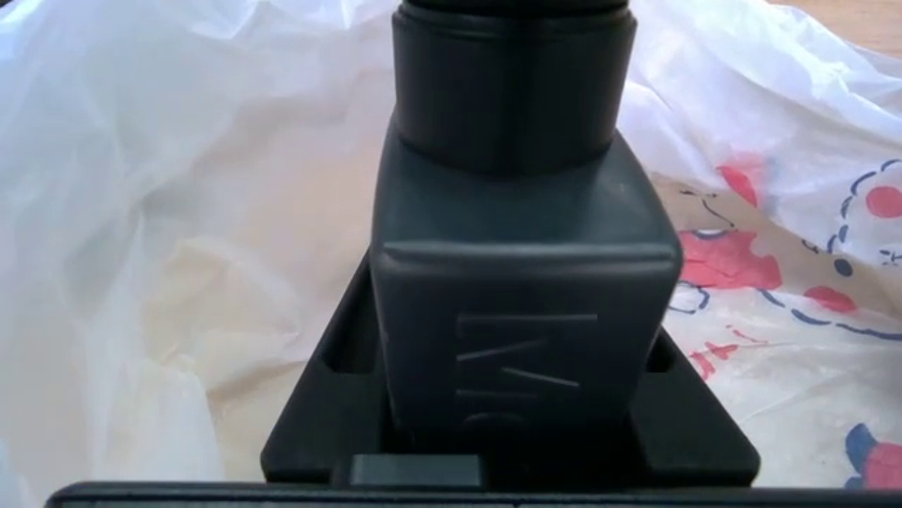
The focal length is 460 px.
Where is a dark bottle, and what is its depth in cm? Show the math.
Location: (527, 254)
Edge pixels: (374, 219), (667, 219)
Size in the image = 667 - 374 = 293 px
True size ~ 3.7 cm
Distance = focal length * true size / size in the image = 460 * 3.7 / 293 = 5.8 cm
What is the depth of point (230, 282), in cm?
15.9
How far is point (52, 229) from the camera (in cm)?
10.3
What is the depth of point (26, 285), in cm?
9.8
